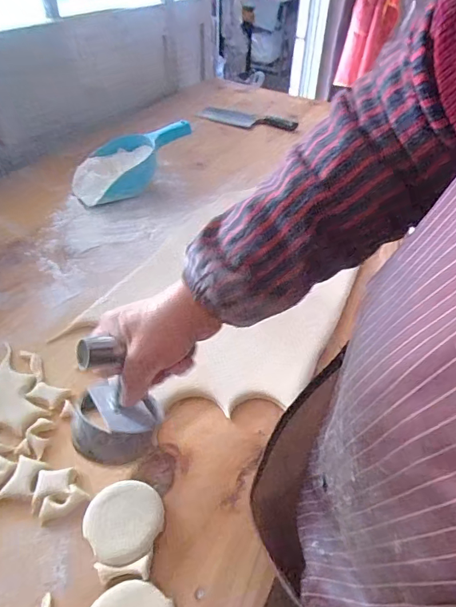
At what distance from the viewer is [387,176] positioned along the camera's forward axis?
295 millimetres

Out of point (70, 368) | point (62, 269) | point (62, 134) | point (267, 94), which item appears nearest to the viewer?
point (70, 368)

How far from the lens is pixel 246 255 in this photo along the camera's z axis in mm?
320

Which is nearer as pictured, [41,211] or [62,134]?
[41,211]

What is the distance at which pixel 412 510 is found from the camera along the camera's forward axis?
0.17 metres

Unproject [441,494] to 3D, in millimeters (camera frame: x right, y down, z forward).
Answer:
(80, 71, 154)

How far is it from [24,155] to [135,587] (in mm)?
982

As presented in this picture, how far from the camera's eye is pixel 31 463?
1.472ft

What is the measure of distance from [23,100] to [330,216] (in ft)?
3.17

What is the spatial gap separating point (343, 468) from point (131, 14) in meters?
1.24

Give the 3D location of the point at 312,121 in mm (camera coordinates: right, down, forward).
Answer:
(250, -533, 1222)

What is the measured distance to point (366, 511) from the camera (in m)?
0.21

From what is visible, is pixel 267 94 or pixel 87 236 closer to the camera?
pixel 87 236

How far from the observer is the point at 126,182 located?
82.2 centimetres

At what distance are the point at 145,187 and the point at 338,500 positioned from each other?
2.487 feet

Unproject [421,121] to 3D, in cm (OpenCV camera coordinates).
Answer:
(12.4, -11.7, 26.4)

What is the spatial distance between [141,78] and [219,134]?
0.39 metres

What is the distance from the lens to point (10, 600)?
0.37 m

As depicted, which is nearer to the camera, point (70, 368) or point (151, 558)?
point (151, 558)

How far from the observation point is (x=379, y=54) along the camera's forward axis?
207.6cm

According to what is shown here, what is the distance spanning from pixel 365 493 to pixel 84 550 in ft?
1.01

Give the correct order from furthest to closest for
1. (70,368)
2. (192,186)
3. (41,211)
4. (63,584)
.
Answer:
(192,186)
(41,211)
(70,368)
(63,584)

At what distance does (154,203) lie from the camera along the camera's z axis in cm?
85.4
